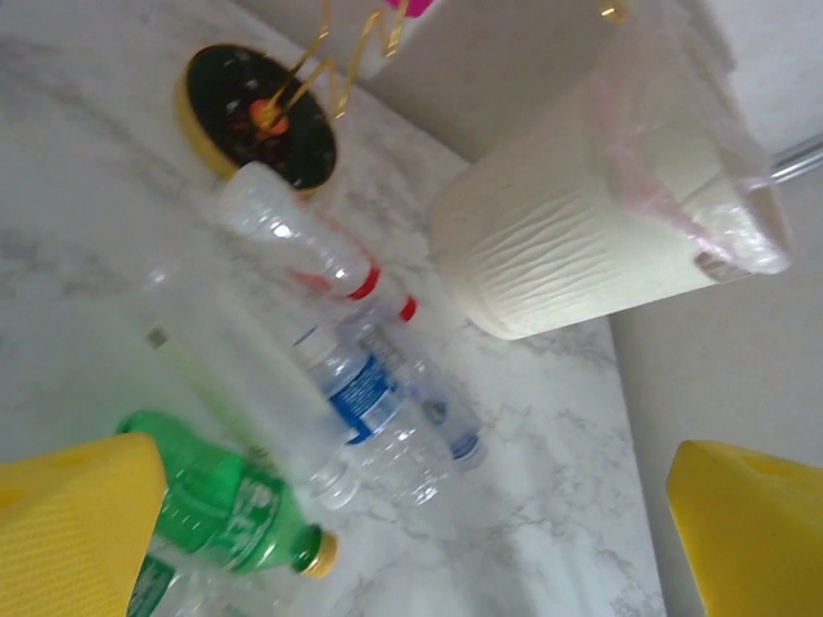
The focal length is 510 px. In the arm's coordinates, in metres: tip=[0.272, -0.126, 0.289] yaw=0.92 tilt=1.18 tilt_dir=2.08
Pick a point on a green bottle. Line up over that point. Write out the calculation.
Green bottle: pixel (233, 513)
Spot straight below the gripper: (67, 531)
Offset right in the image ≈ 0.067 m
Offset up in the image ≈ 0.012 m
Image right, in the arm's axes = (cos(yaw), sin(yaw)) = (cos(0.92), sin(0.92)) = (0.606, 0.796)
Image up, in the arm's axes = (-sin(yaw), cos(yaw)) = (-0.796, 0.606)
Move = offset right × image right + offset up × image up = 0.067 × (0.606, 0.796) + 0.012 × (-0.796, 0.606) = (0.031, 0.061) m
New position = tip + move = (0.272, -0.126) + (0.031, 0.061) = (0.303, -0.065) m
Length of the move = √(0.031² + 0.061²) = 0.068 m
Already lined up (within 0.02 m)? 0.068 ≥ 0.02, so no
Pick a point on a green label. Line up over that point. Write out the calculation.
Green label: pixel (156, 575)
Spot straight below the gripper: (67, 531)
Offset right in the image ≈ 0.039 m
Offset up in the image ≈ -0.020 m
Image right, in the arm's axes = (cos(yaw), sin(yaw)) = (cos(0.92), sin(0.92)) = (0.606, 0.796)
Image up, in the arm's axes = (-sin(yaw), cos(yaw)) = (-0.796, 0.606)
Move = offset right × image right + offset up × image up = 0.039 × (0.606, 0.796) + (-0.020) × (-0.796, 0.606) = (0.040, 0.019) m
New position = tip + move = (0.272, -0.126) + (0.040, 0.019) = (0.312, -0.107) m
Length of the move = √(0.040² + 0.019²) = 0.044 m
Already lined up (within 0.02 m)? 0.044 ≥ 0.02, so no
